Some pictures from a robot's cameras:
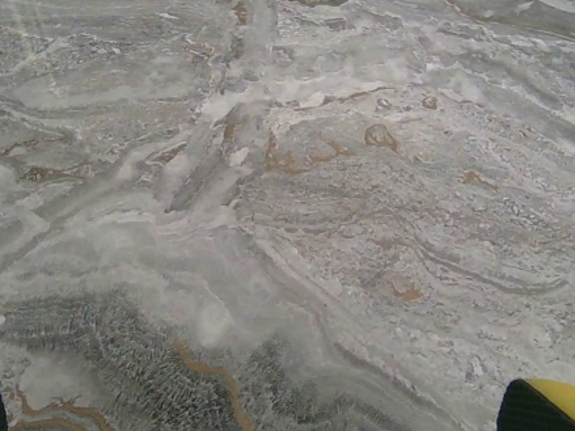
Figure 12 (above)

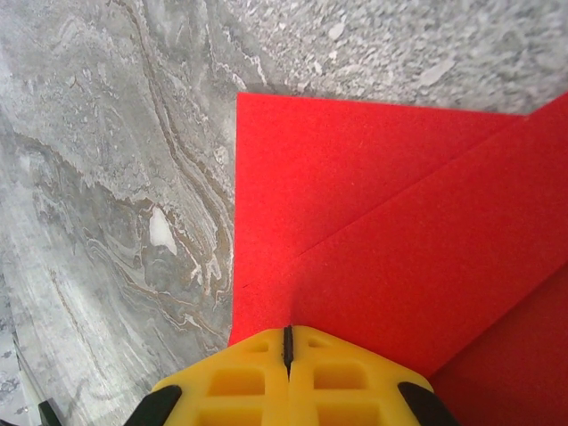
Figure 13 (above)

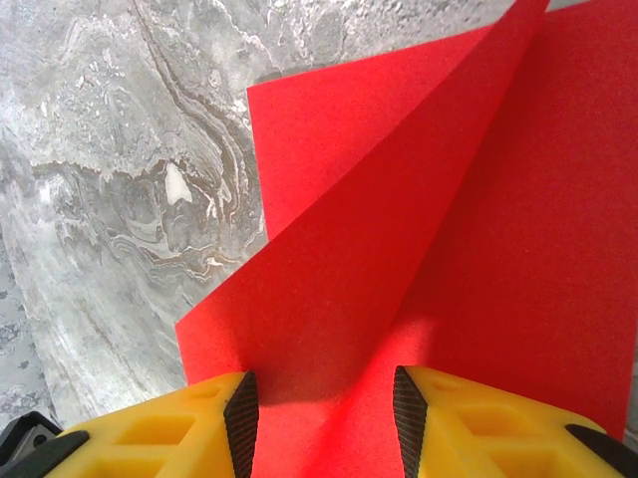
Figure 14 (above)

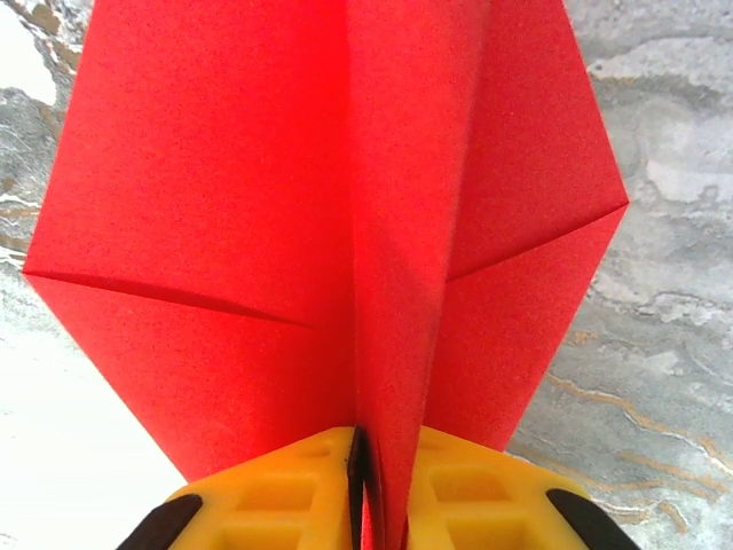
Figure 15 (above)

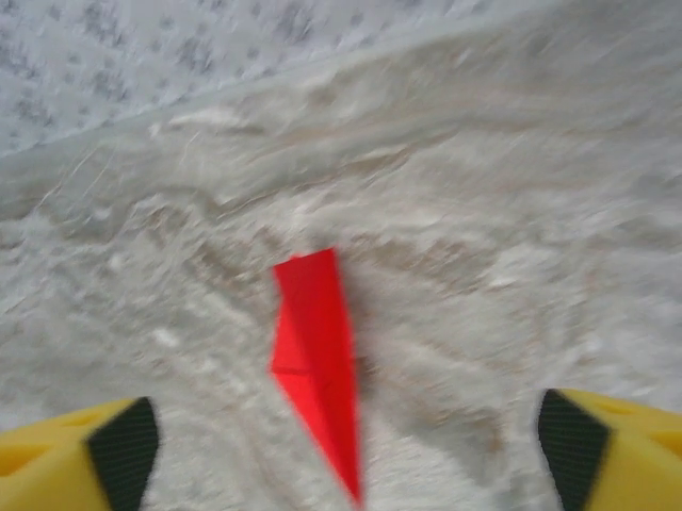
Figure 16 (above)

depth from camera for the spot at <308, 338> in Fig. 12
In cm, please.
It's 16.6 centimeters away.
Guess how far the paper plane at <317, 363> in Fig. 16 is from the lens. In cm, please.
It's 32.1 centimeters away.
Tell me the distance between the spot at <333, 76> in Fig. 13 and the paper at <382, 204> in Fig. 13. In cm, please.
Best guess: 2.9 centimeters.
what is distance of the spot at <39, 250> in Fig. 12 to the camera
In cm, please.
It's roughly 18.1 centimeters from the lens.
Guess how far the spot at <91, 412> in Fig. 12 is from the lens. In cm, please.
I'd say 14.7 centimeters.
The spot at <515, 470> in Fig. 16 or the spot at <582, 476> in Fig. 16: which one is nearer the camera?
The nearer one is the spot at <582, 476> in Fig. 16.
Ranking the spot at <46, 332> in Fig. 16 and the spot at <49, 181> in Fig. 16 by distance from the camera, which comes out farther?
The spot at <49, 181> in Fig. 16 is the more distant one.
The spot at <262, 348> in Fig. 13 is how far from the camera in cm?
Somewhere near 8.0 centimeters.
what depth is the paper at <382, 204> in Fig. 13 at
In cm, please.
Roughly 6.8 centimeters from the viewpoint.
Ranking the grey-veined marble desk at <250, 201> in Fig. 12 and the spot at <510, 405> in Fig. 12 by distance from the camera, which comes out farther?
The grey-veined marble desk at <250, 201> in Fig. 12 sits farther back.
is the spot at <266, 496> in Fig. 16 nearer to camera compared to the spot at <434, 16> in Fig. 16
Yes
